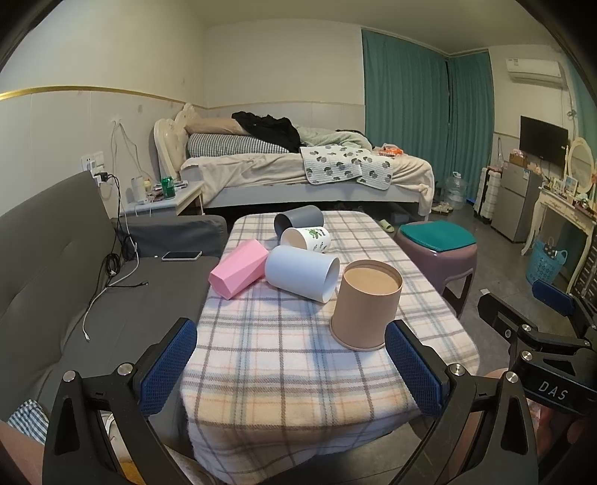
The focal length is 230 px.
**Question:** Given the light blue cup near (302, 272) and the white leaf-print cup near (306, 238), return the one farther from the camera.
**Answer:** The white leaf-print cup is further away.

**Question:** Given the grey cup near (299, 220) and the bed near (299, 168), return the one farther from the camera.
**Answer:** The bed is further away.

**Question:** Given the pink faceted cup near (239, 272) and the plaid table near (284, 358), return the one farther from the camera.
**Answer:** The pink faceted cup is further away.

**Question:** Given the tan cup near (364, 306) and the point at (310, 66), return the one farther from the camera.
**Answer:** The point at (310, 66) is further away.

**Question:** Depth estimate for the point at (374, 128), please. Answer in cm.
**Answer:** Maybe 268.5 cm.

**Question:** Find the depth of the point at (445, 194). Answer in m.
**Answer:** I'd estimate 2.389 m.

